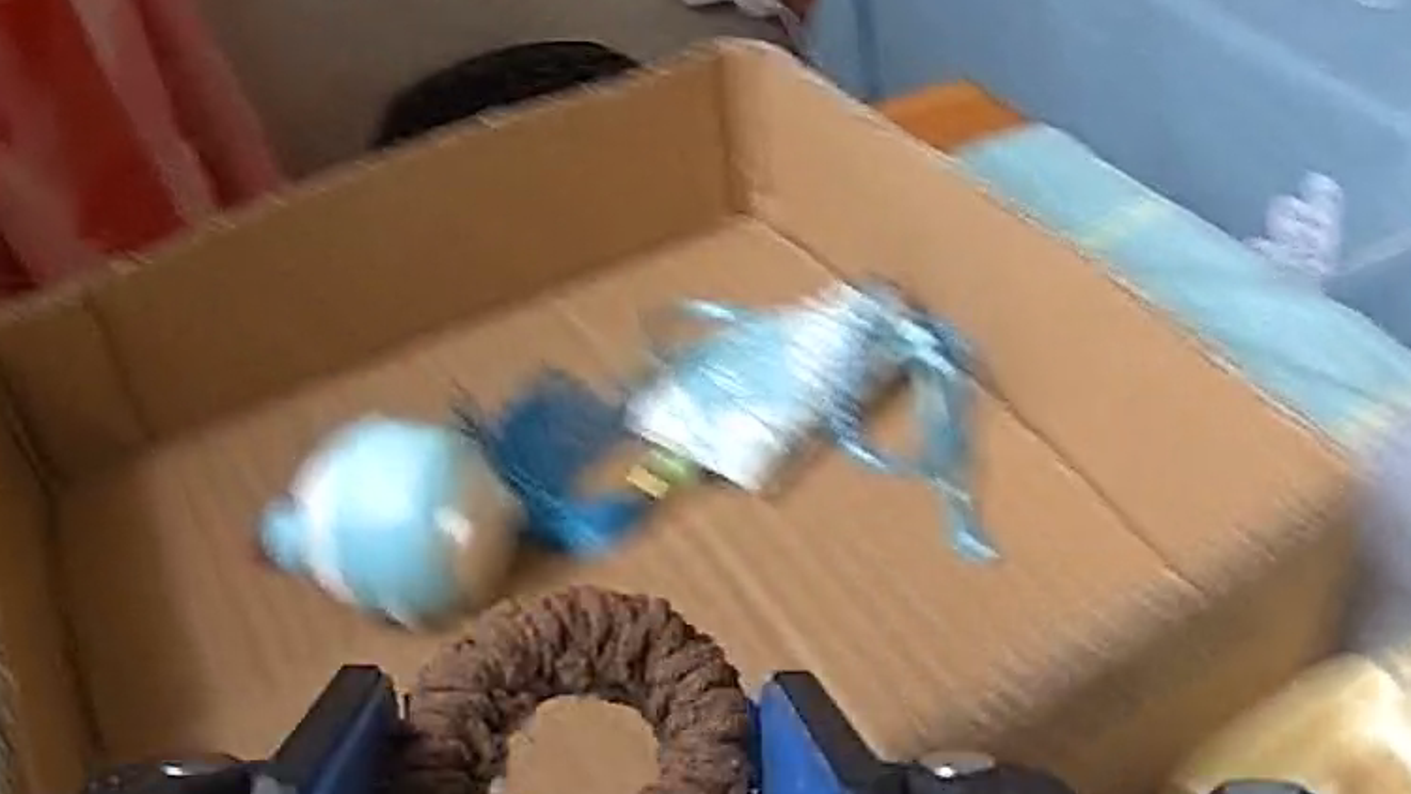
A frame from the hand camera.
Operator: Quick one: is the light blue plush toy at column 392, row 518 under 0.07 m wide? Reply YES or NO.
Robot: YES
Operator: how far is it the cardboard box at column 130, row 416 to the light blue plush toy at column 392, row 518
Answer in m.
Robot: Best guess: 0.125 m.
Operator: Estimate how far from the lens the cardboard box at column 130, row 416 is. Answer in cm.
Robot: Close to 39.4 cm.
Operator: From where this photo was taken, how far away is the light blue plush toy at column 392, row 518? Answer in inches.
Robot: 12.1 in, roughly.
